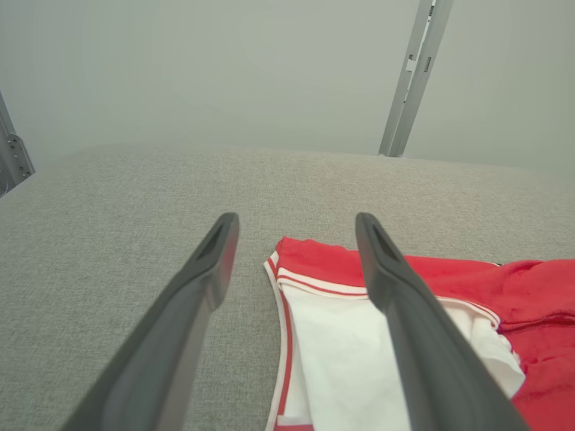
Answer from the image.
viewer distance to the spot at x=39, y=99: 672 mm
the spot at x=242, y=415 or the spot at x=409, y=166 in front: the spot at x=242, y=415
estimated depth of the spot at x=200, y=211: 304 mm
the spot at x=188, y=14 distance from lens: 601 mm
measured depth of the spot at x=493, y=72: 710 mm
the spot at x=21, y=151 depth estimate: 735 mm
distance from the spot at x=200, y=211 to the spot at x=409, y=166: 338 mm
